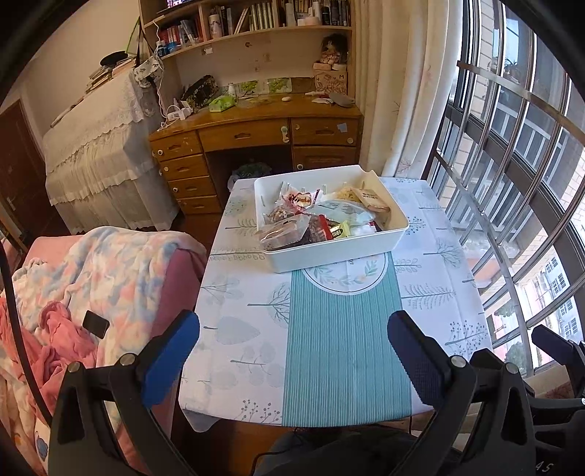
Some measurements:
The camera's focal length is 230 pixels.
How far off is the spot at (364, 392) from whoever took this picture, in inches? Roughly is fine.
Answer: Its depth is about 13 inches.
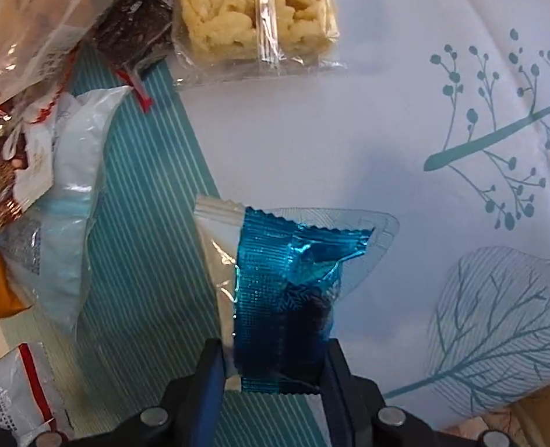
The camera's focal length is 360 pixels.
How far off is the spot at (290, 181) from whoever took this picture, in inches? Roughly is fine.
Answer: Its depth is about 6 inches.
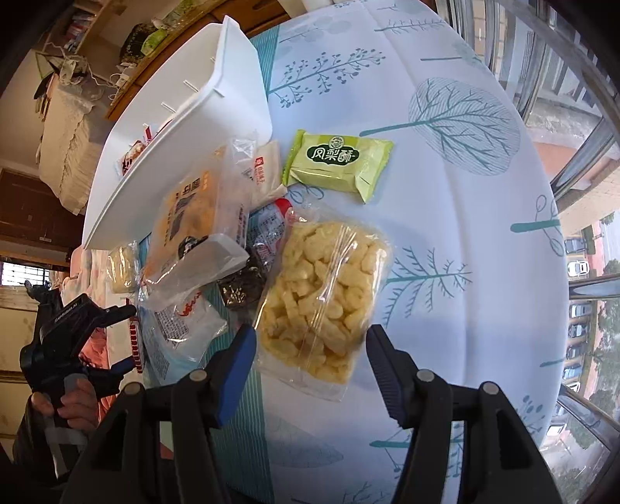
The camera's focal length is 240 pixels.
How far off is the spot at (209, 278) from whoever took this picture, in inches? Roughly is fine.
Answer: Its depth is about 5 inches.
